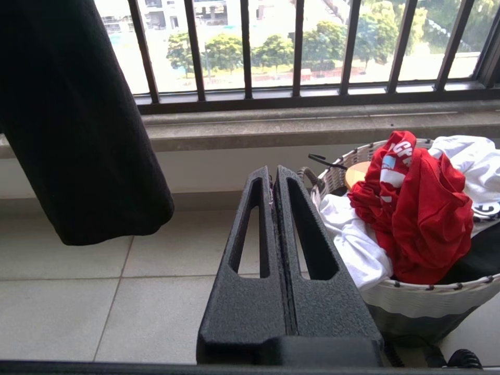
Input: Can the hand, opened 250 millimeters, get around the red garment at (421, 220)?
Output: yes
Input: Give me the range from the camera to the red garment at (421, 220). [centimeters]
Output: Roughly 46.1 centimeters.
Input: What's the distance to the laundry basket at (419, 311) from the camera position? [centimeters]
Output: The camera is 52.5 centimeters from the laundry basket at (419, 311).
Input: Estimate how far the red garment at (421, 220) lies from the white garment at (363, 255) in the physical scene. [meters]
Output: About 0.094 meters, straight-line.
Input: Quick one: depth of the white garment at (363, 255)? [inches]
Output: Roughly 19.7 inches from the viewpoint.
